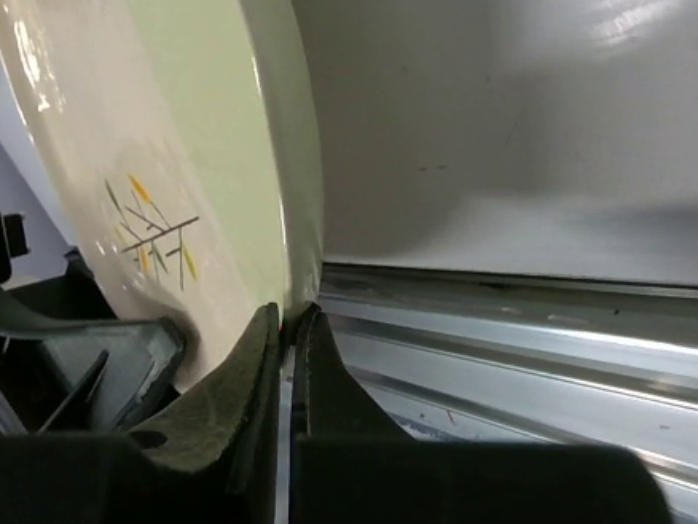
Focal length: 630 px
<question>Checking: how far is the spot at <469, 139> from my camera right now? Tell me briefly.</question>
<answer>About 0.147 metres.</answer>
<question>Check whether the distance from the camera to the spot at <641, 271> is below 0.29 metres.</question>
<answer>yep</answer>
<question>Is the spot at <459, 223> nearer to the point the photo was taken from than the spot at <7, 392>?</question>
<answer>yep</answer>
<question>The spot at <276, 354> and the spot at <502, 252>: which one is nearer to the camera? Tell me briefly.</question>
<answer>The spot at <276, 354> is closer.</answer>
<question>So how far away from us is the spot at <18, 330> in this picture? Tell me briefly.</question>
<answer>Approximately 0.239 metres.</answer>
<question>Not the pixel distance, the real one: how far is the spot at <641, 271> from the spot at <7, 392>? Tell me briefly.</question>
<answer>Around 0.231 metres, point to point.</answer>
